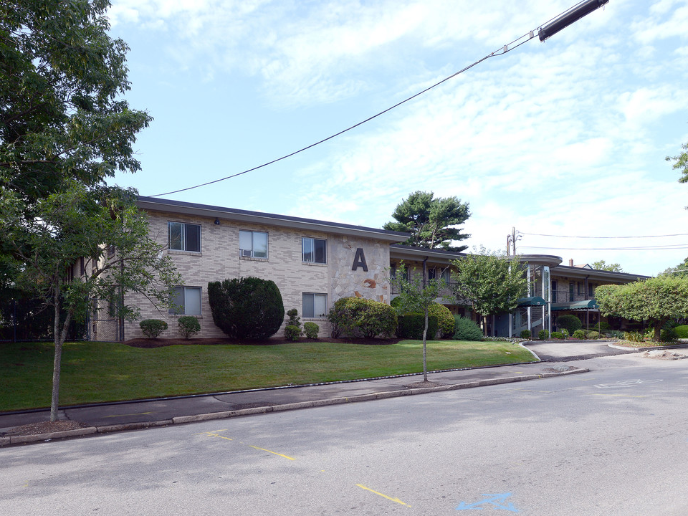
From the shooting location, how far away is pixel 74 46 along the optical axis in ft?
40.4

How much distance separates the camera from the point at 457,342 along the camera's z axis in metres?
28.8

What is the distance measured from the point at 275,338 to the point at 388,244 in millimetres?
9963

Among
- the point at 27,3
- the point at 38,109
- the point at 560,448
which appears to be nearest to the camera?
the point at 560,448

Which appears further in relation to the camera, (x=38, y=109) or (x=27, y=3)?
(x=38, y=109)

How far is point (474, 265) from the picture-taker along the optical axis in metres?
33.7

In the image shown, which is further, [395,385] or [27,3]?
[395,385]

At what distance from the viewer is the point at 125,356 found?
725 inches

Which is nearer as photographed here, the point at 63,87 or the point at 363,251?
the point at 63,87

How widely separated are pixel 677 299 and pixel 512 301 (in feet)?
29.5

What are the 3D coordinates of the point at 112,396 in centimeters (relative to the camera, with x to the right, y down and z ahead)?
(-603, 362, 1371)

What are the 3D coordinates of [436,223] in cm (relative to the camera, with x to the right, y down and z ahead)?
(982, -367, 5547)

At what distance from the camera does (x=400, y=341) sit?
27.8 metres

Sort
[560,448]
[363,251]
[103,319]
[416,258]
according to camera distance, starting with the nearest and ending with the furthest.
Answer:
[560,448] < [103,319] < [363,251] < [416,258]

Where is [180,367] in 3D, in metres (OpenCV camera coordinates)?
(-5.46, 3.65, 17.53)

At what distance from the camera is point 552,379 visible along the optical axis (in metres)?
16.6

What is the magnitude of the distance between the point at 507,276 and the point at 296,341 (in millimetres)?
15438

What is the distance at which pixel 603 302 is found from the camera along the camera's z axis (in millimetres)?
32945

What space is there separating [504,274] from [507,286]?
31.8 inches

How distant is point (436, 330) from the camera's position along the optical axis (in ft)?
96.5

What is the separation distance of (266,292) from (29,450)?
1496 cm

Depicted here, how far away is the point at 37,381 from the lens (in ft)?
48.4

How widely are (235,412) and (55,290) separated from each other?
460 cm
